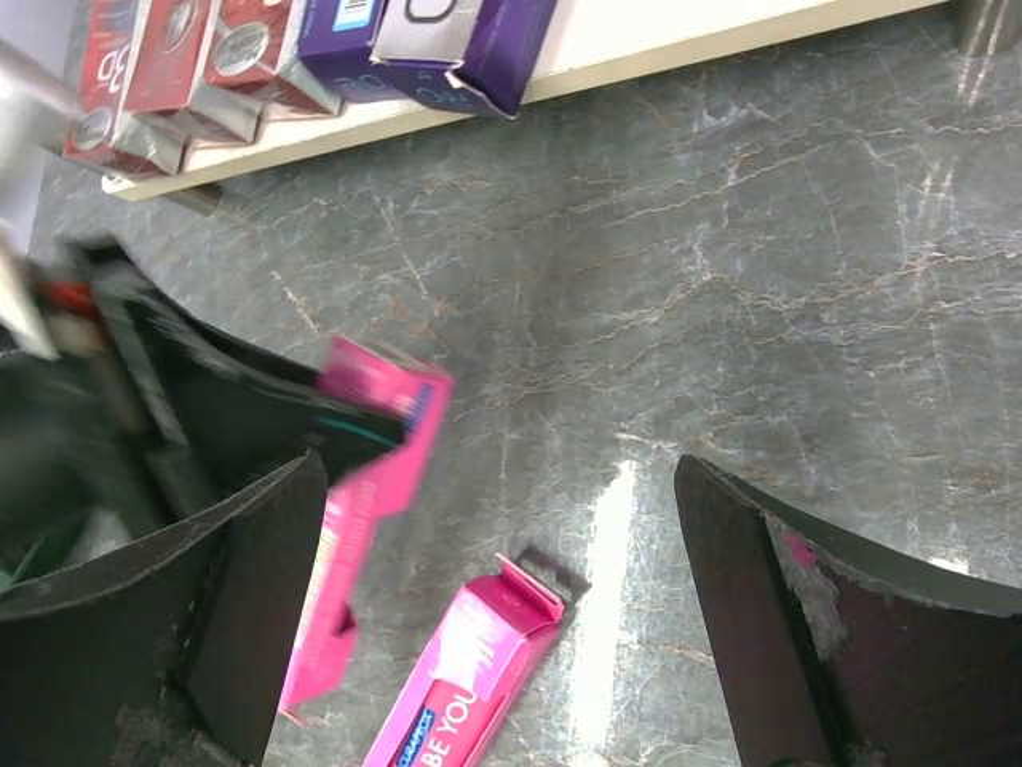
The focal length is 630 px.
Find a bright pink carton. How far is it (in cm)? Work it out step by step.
Position in the image: (499, 630)
Edge pixels: (422, 654), (512, 705)
Size in pixels = sqrt((512 - 422)^2 + (705 - 654)^2) = 103 px
Actual size ≈ 4.7 cm
Distance from the camera = focal length * actual size / size in pixels = 630 * 4.7 / 103 = 28.7 cm
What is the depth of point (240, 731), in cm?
10.2
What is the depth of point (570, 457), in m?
0.295
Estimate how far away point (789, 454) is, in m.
0.250
